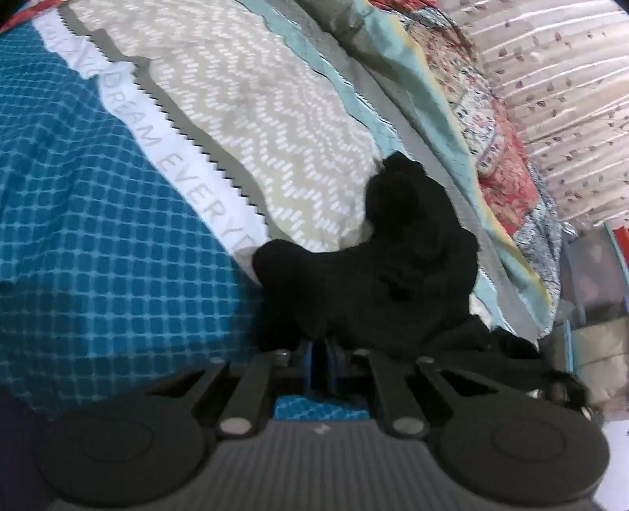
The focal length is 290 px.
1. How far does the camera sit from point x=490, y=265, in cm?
58.5 cm
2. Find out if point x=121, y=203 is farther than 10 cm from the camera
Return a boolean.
true
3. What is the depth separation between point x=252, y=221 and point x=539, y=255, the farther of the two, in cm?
51.3 cm
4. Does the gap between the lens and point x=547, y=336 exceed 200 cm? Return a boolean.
false
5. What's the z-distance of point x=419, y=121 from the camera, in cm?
50.6 cm
